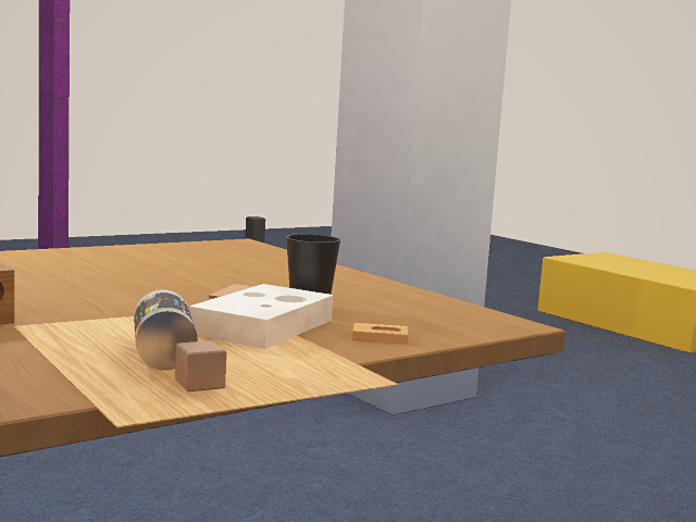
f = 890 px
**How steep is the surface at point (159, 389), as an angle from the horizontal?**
0°.

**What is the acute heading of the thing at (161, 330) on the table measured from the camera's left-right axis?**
76°.

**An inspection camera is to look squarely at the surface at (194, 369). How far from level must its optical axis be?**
0°.

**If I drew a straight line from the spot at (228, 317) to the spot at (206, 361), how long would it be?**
6.6 inches.

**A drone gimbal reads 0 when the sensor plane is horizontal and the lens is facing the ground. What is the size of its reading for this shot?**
80°.

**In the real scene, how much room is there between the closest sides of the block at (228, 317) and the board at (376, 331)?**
1.7 inches.

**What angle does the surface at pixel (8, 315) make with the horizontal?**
90°.

